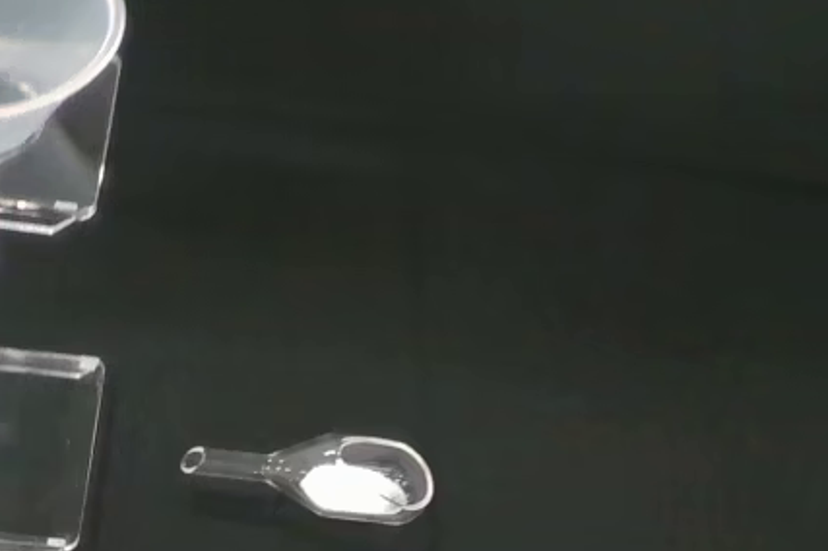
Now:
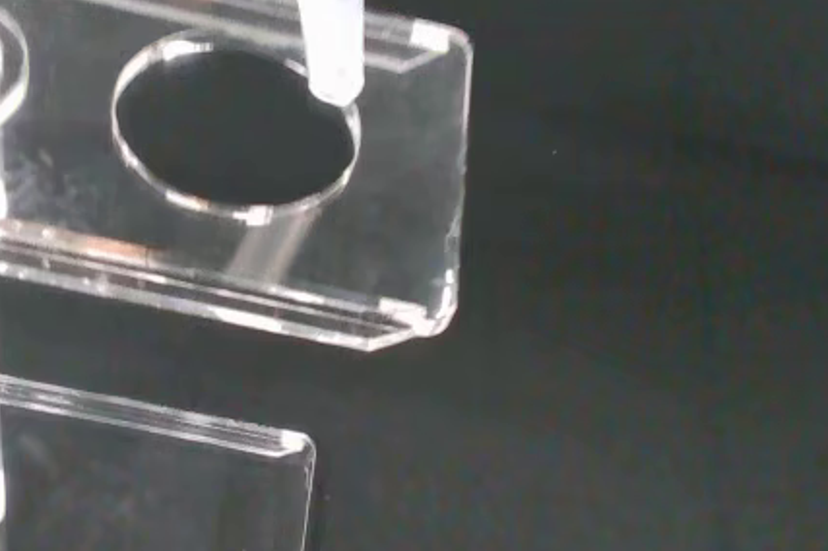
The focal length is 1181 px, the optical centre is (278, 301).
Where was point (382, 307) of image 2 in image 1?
[56, 206]
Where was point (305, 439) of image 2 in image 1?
[97, 362]
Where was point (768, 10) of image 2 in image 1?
[462, 30]
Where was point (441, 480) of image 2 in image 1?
[199, 382]
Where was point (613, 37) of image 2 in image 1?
[339, 58]
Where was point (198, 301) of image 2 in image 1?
out of view
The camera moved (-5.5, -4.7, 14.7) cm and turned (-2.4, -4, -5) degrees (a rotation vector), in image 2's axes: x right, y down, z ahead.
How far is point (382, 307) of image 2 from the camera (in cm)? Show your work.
Same point in image 1: (56, 206)
Lens distortion: small
Corrected for the turn = (56, 206) rotated by (2.4, 4, 5) degrees = (151, 142)
Parallax in x = 151 − 382 = -231 px
Pixels from centre = 151 − 278 = -127 px
Depth = (focal length × move right − pixels from centre × move ahead) / parallax = (1181 × (-5.5) − (-127) × 14.7) / (-231) = (-6495.5 − (-1866.9)) / (-231) = -4628.6 / (-231) = 20.0 cm
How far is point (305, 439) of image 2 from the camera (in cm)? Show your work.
Same point in image 1: (97, 362)
Lens distortion: small
Corrected for the turn = (97, 362) rotated by (2.4, 4, 5) degrees = (178, 300)
Parallax in y = 300 − 439 = -139 px
Pixels from centre = 300 − 301 = -1 px
Depth = (focal length × move down − pixels from centre × move ahead) / parallax = (1181 × (-4.7) − (-1) × 14.7) / (-139) = (-5550.7 − (-14.7)) / (-139) = -5536 / (-139) = 39.8 cm
